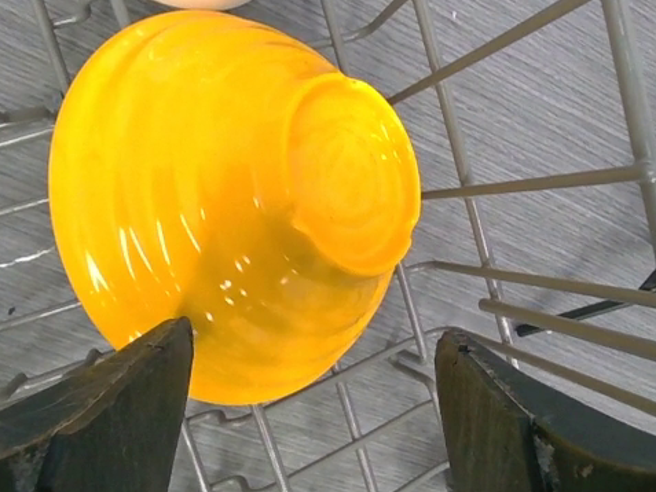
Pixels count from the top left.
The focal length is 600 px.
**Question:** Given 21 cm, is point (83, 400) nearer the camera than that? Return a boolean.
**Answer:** True

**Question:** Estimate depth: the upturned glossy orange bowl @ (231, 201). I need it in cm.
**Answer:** 14.4 cm.

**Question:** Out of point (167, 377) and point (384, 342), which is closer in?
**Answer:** Point (167, 377).

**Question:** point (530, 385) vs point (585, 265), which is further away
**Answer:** Point (585, 265).

